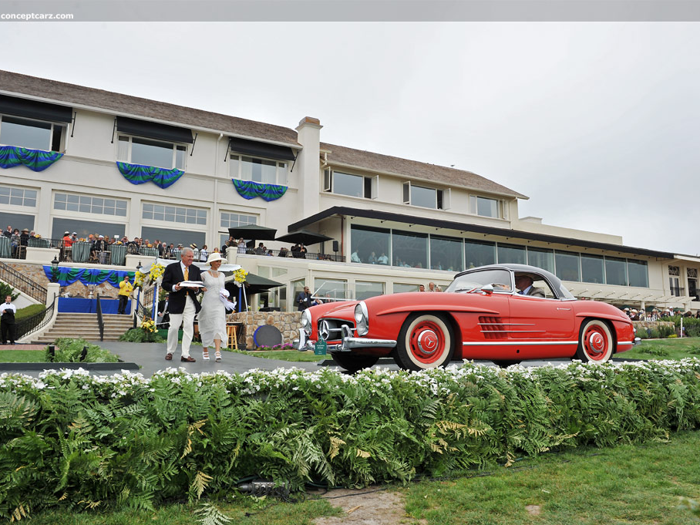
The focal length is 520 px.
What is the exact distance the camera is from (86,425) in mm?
3664

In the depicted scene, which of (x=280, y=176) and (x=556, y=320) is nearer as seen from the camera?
(x=556, y=320)

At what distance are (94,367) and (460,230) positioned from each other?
26432mm

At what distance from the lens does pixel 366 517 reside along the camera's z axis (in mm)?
3512

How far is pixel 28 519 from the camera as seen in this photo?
3322mm

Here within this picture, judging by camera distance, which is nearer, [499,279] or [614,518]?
[614,518]

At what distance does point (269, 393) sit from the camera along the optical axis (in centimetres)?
431

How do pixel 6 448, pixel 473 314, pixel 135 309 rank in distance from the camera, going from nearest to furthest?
pixel 6 448, pixel 473 314, pixel 135 309

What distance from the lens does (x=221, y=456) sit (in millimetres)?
3905

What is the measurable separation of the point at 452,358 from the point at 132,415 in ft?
14.6

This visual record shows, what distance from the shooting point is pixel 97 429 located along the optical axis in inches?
145

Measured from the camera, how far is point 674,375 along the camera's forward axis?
6.20 m

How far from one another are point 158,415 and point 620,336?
801cm

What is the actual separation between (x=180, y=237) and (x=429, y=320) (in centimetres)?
2646

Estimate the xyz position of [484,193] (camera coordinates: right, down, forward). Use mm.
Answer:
(10988, -5598, 42458)

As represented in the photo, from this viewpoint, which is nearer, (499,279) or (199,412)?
(199,412)

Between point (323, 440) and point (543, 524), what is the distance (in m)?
1.69

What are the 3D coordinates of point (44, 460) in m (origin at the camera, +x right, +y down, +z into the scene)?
(-1.98, 1.29, 3.47)

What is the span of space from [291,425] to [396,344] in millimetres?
2814

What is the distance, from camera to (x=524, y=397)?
203 inches

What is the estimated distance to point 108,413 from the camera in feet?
12.4

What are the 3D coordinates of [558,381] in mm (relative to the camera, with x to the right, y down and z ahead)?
(2196, 1257, 5453)

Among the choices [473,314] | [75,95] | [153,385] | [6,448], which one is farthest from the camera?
[75,95]
